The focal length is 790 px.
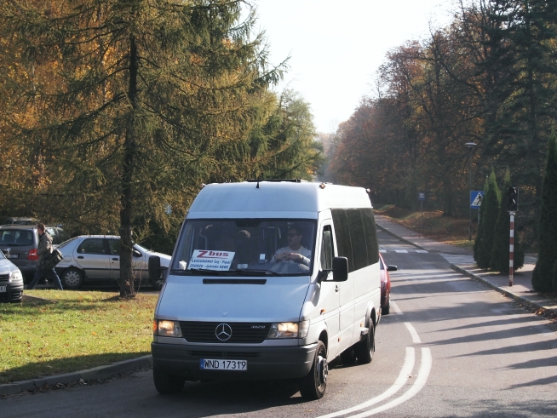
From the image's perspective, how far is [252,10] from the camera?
19.7 m

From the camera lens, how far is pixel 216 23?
753 inches

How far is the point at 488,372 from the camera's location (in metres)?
11.2

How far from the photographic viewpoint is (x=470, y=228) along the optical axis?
5545 cm

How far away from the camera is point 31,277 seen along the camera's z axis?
2514 centimetres

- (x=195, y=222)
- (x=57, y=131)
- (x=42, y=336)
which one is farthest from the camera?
(x=57, y=131)

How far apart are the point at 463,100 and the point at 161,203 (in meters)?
41.7

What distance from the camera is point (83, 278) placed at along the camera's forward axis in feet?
81.9

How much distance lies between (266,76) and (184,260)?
18.6 metres

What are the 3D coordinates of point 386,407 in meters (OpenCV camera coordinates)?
(1.16, 2.15, 8.55)

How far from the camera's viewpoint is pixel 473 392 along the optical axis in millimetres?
9615

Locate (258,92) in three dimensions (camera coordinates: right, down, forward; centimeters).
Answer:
(-67, -391, 2651)

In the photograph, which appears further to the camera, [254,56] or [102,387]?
[254,56]

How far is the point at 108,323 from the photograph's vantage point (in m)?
15.2

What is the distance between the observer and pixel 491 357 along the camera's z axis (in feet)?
41.6

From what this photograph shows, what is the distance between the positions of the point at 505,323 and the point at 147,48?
1037 centimetres

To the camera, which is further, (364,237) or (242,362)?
(364,237)

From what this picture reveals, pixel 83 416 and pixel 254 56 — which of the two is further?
pixel 254 56

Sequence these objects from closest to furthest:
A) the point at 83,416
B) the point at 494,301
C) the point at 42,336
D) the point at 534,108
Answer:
the point at 83,416 < the point at 42,336 < the point at 494,301 < the point at 534,108

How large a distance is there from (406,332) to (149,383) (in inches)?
279

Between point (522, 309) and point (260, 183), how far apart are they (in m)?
12.8

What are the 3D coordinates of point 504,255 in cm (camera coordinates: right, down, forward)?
(897, 186, 3154)

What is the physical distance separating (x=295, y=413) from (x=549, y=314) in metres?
12.4
